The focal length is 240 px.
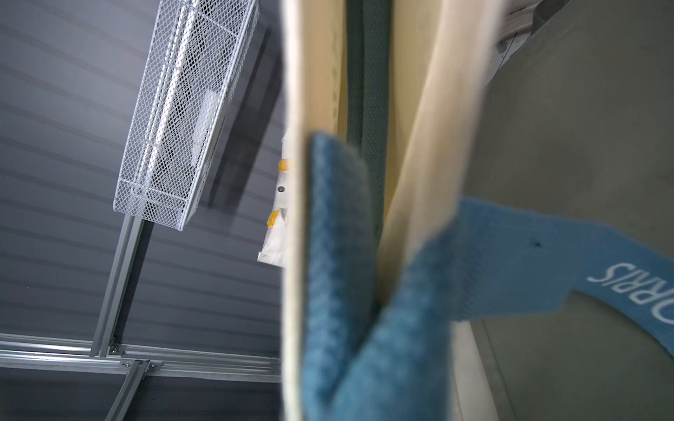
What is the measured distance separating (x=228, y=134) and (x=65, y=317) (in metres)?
0.544

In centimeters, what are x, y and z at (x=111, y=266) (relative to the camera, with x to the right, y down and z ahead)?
(-50.2, 11.7, 52.6)

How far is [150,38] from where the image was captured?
0.415 metres

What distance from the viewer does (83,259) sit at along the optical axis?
19.89 inches

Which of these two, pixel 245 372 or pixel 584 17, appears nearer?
pixel 584 17

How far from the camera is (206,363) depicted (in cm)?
68.0

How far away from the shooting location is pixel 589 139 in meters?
0.187

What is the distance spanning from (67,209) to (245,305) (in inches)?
16.57

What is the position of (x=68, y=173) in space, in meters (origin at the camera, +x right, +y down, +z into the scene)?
(-0.508, -0.065, 0.447)

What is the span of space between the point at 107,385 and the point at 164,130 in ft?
2.012

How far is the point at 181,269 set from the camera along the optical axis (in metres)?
0.575

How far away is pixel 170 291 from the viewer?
58.5 centimetres

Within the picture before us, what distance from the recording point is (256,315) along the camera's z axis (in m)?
0.680

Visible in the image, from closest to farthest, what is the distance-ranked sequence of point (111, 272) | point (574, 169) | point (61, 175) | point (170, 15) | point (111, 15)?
point (574, 169), point (170, 15), point (111, 15), point (61, 175), point (111, 272)

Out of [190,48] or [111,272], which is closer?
[190,48]

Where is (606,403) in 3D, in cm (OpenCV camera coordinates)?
(17.0, 11.5, 14.9)

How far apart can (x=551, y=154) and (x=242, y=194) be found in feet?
1.768

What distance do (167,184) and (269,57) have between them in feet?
0.994

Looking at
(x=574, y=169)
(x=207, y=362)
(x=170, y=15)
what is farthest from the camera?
(x=207, y=362)

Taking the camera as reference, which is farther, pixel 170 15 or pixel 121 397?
pixel 121 397

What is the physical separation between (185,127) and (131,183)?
0.408 feet

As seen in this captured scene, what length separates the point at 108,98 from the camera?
426 mm

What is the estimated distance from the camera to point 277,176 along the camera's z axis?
0.566 m
